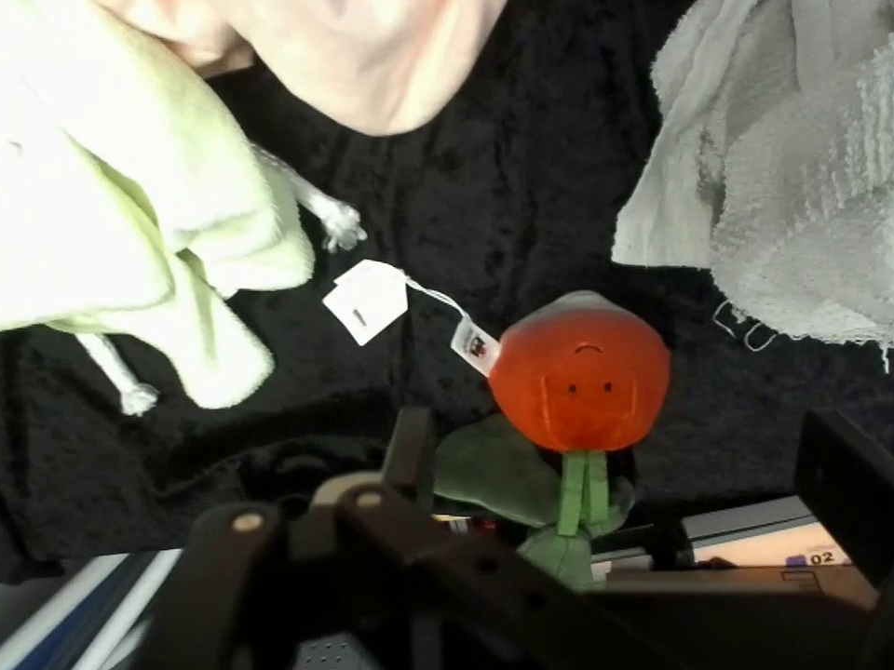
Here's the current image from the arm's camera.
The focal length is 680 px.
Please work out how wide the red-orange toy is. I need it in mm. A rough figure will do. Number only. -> 79
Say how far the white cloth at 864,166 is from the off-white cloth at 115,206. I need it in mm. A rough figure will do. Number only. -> 292
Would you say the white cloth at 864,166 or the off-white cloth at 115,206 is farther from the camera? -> off-white cloth
